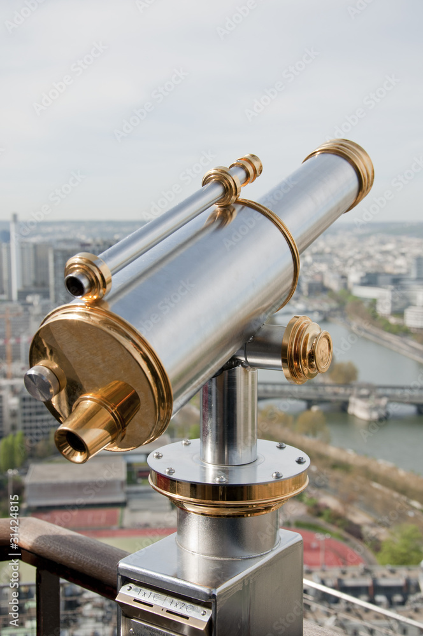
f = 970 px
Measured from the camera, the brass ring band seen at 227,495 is 1203 millimetres away.
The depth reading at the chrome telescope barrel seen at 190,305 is 1181 millimetres.
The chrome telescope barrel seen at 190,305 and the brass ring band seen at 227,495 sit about 241 millimetres from each other.
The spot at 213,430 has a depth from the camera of 1220 millimetres.
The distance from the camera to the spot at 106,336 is 1162 millimetres.
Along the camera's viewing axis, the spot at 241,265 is 1207 millimetres out.
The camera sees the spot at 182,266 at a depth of 1190 millimetres.
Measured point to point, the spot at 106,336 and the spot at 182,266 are 128 millimetres apart.
